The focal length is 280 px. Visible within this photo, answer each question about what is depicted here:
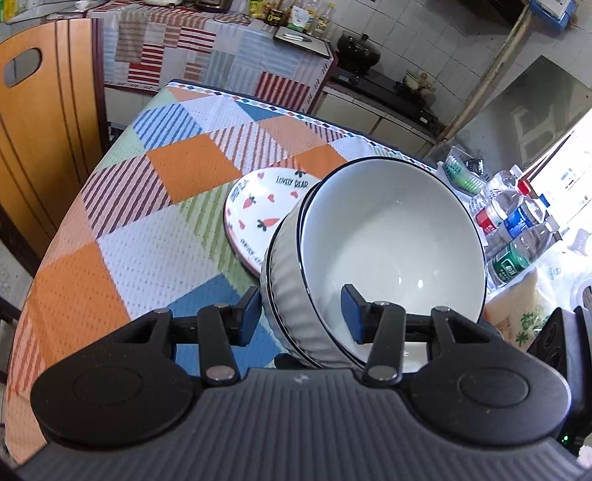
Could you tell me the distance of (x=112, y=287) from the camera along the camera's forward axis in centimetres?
25.1

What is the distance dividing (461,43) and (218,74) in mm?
1542

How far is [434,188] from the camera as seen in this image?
0.147 meters

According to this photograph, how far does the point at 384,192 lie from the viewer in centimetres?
15.5

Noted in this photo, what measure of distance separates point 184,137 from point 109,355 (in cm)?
45.1

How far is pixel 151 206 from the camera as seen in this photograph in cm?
33.4

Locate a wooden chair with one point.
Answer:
(48, 121)

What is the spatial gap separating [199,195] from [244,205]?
8.1 cm

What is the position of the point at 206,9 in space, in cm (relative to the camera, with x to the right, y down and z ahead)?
(-47.6, -112.8, 102.8)

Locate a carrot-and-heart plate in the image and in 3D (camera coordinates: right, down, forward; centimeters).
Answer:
(258, 207), at (-5.4, -2.7, 36.4)

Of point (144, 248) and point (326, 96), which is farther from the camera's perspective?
point (326, 96)

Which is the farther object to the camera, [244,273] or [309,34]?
[309,34]

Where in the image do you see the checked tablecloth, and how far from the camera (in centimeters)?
(147,230), 31.1 centimeters

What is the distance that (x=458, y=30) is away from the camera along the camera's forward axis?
1218mm

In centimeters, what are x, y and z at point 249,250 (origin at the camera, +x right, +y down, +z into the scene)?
(-5.6, 2.6, 31.1)

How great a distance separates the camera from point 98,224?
0.284m

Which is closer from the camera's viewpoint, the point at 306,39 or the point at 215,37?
the point at 215,37

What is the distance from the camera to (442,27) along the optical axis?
1.224 meters

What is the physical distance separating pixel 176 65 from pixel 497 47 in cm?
172.4

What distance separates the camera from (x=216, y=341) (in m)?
0.074
